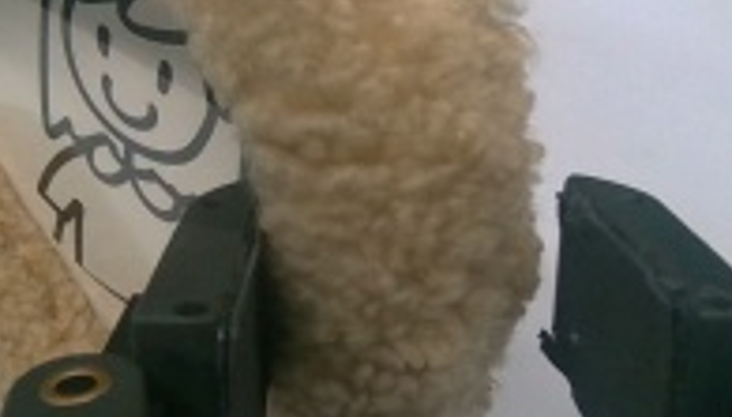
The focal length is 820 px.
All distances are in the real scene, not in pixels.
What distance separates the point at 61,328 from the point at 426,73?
9.6 cm

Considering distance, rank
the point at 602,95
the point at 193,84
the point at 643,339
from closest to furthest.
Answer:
1. the point at 643,339
2. the point at 193,84
3. the point at 602,95

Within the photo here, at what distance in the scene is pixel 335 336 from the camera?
0.08 m

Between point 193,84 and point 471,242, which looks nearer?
point 471,242

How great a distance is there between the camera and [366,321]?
76 millimetres

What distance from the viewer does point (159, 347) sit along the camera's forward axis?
0.07m

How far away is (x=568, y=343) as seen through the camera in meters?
0.10

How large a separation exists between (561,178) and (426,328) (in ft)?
0.48

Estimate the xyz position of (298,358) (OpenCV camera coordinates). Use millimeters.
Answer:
(-7, 15, 81)

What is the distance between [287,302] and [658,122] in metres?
0.19

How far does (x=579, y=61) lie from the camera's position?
25.3 centimetres

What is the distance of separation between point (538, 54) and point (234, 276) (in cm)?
19.7

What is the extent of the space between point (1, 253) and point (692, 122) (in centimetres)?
18.9

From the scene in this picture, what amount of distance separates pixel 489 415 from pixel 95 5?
11.1 cm

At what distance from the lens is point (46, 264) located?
0.15 m

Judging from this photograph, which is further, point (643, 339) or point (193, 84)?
point (193, 84)

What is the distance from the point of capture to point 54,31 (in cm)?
12.9

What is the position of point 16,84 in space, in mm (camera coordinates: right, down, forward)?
(-62, -22, 142)

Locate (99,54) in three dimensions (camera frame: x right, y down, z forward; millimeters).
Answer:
(-42, -25, 128)

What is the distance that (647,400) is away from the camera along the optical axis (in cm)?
7.8

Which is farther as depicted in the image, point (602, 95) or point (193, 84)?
point (602, 95)

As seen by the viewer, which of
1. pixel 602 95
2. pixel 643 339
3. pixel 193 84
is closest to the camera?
pixel 643 339

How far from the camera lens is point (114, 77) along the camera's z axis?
0.13 meters
